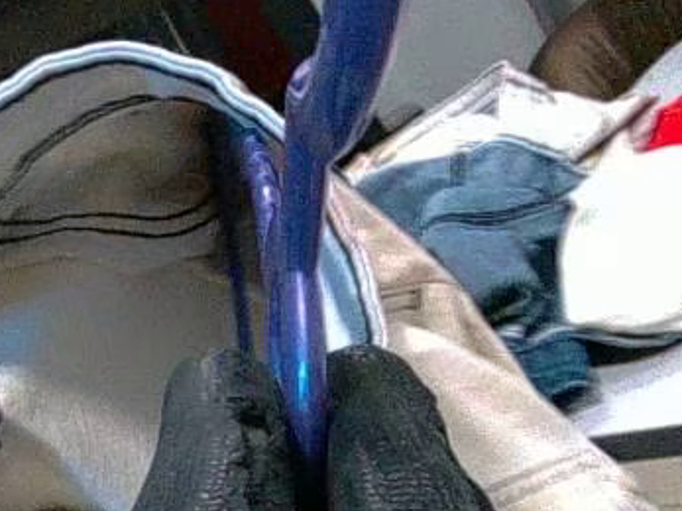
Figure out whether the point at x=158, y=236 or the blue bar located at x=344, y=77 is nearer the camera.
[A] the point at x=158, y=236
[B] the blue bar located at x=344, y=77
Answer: B
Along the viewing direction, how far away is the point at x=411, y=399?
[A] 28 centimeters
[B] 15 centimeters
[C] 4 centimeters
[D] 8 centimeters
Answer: D
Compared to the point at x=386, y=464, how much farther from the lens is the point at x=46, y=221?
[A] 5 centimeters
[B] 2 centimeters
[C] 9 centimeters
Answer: C
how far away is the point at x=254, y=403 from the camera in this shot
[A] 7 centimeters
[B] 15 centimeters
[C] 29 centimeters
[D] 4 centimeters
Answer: A
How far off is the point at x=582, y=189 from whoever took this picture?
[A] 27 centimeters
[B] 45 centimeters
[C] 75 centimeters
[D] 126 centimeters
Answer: B
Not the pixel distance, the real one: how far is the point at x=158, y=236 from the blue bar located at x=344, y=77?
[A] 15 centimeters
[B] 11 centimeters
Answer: B
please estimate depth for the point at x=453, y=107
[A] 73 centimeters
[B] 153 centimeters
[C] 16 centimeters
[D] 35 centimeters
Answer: A
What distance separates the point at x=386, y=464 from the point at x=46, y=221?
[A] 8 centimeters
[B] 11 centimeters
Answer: B
